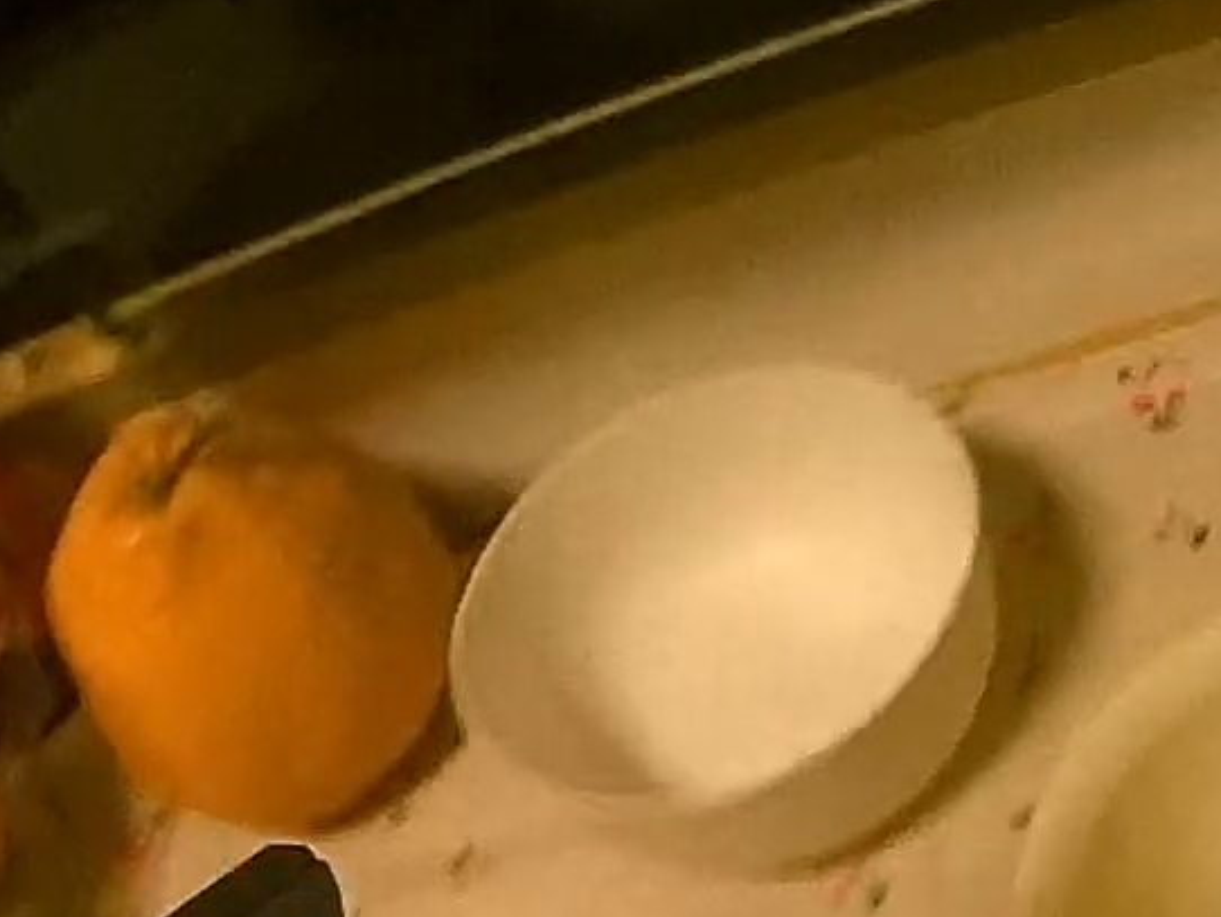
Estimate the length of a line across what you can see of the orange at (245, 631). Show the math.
Actual span ≈ 9.2 cm
Endpoints: (190, 814), (309, 427)
Apparent span = sqrt((309 - 190)^2 + (814 - 427)^2) = 405 px
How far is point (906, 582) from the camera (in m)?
0.351
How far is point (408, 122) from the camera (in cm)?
31.6
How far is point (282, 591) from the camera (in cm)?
34.5
